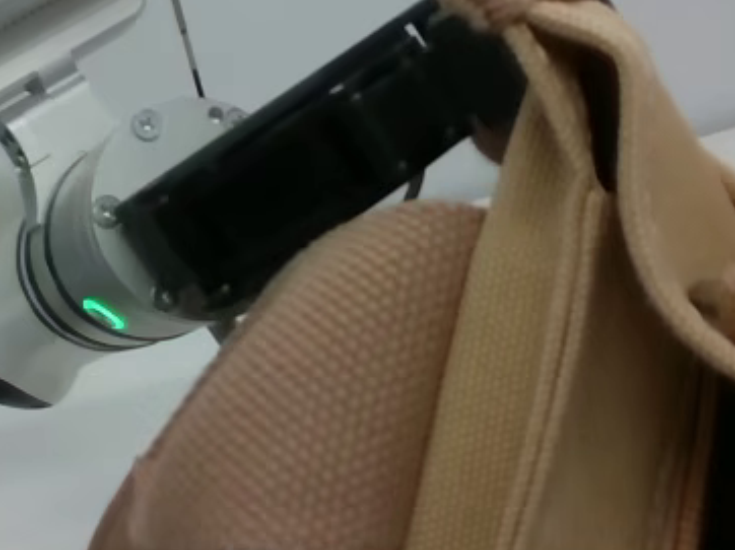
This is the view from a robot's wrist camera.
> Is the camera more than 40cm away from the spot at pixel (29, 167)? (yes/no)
No
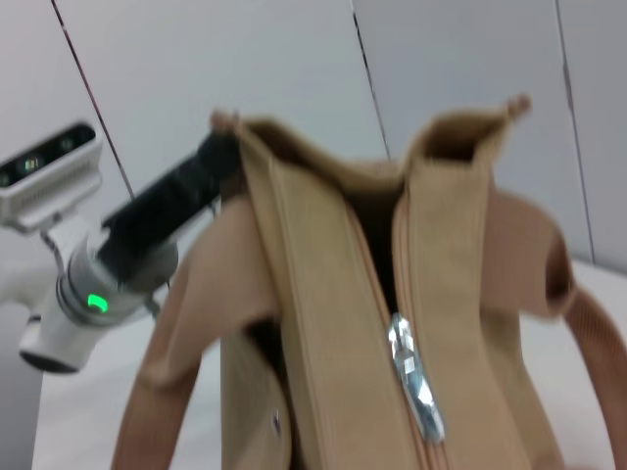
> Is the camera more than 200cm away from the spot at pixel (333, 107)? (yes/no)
No
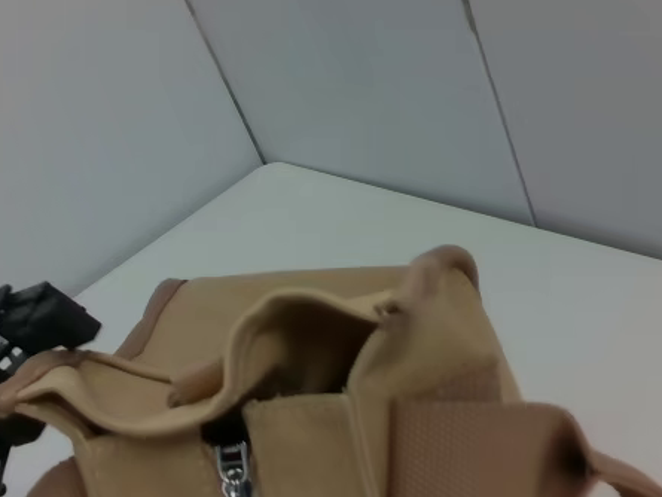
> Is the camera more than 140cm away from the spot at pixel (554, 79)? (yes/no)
No
